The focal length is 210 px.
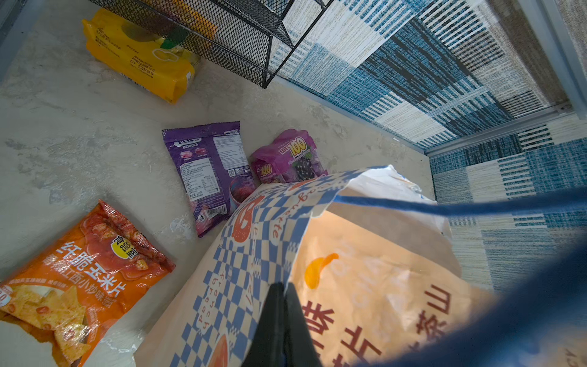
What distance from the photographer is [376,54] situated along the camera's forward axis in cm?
48.4

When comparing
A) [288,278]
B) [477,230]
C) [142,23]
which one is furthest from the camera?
[477,230]

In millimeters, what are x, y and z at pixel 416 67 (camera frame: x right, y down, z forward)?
(337, -256, 511)

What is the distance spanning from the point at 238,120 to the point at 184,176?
0.163m

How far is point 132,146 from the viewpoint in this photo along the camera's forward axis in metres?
0.326

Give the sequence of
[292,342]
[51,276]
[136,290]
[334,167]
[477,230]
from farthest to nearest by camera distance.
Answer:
[477,230] → [334,167] → [136,290] → [51,276] → [292,342]

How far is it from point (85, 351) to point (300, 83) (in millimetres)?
610

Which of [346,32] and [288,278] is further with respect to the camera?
[346,32]

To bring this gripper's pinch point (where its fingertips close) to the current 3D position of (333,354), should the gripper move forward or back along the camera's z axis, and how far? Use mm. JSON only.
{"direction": "forward", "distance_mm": 79}

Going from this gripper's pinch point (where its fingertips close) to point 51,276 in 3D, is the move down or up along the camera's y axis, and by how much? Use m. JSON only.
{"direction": "down", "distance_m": 0.052}

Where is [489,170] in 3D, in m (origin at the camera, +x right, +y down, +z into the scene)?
(0.714, -0.023, 0.701)

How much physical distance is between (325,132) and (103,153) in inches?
18.34

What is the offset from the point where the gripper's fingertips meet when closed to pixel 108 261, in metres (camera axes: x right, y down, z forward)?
(-0.215, 0.047, 0.160)

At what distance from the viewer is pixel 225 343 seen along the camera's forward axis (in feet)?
0.395

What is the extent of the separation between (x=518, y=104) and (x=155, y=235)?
97.5 centimetres

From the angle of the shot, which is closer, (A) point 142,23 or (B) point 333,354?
(B) point 333,354

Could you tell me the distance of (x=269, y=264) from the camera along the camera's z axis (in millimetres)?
111

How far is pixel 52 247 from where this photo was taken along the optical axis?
234 millimetres

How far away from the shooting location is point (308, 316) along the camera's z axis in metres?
0.179

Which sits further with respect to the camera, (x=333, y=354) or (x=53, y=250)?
(x=53, y=250)

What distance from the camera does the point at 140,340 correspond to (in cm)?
27.6

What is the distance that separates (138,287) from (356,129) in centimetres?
62.0

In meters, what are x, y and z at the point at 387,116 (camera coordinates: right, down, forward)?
(0.355, -0.190, 0.688)

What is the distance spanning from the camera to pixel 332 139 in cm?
56.7

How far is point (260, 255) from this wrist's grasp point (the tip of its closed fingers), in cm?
3.3

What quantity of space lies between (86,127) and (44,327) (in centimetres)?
23.8

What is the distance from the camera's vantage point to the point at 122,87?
338 millimetres
